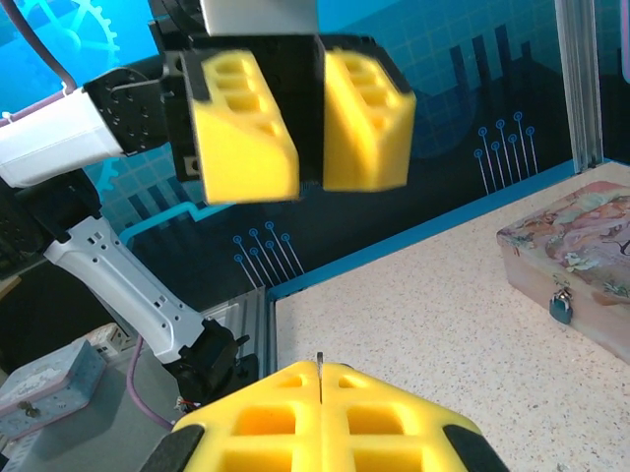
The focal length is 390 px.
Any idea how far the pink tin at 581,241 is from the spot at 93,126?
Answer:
Around 53 centimetres
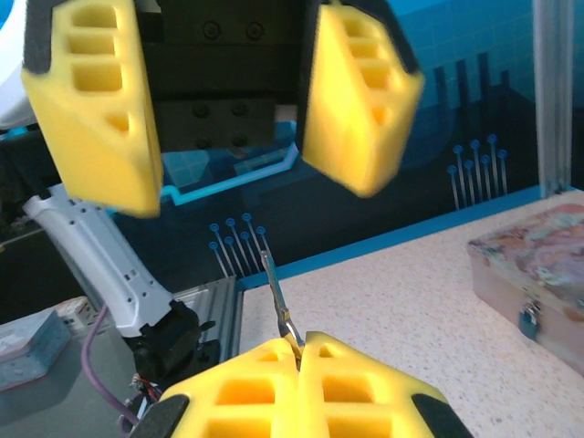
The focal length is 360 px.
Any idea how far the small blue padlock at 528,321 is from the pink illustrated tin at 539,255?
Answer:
Around 8 centimetres
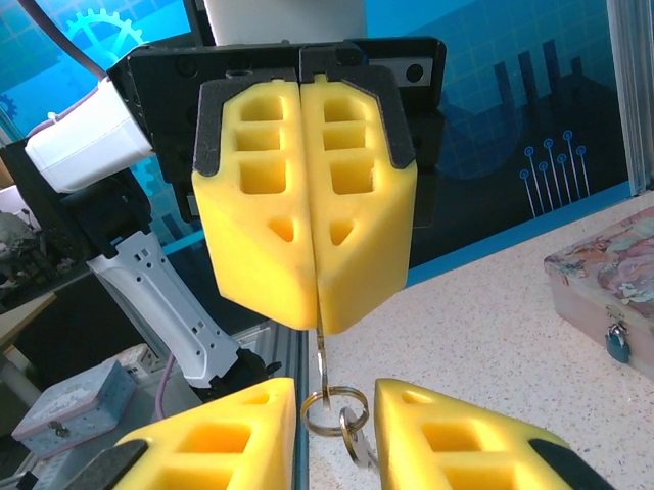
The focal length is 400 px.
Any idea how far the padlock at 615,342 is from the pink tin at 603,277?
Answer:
Around 7 centimetres
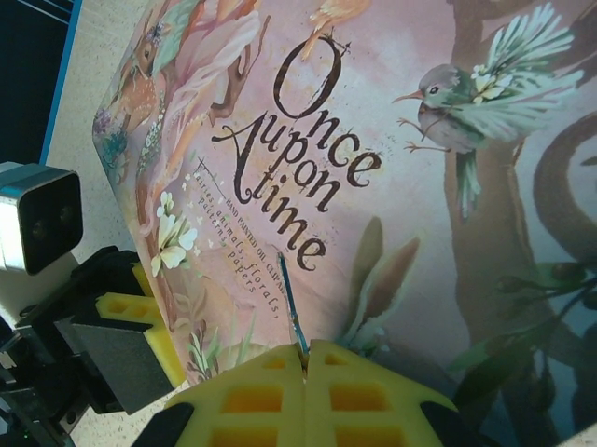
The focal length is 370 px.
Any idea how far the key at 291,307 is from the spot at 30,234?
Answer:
Around 13 centimetres
